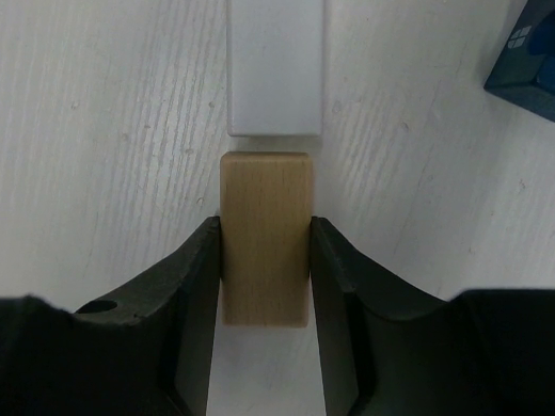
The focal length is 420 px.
how far forward along the gripper's pointing direction is the blue block at pixel column 549, row 69 relative to the finger tips
Reply in plain English. In the pointing direction, the distance still to close between the jaws and the blue block at pixel column 549, row 69 is 1.2 cm.
Is the plain wooden block at pixel column 267, row 187 inside 0.9 cm of the manipulator's finger tips? No.
What lateral offset separates the blue block at pixel column 549, row 69 from the gripper's fingertips? Reply in plain English. The left-right offset of the blue block at pixel column 549, row 69 with respect to the end effector is 7.7 cm to the right.
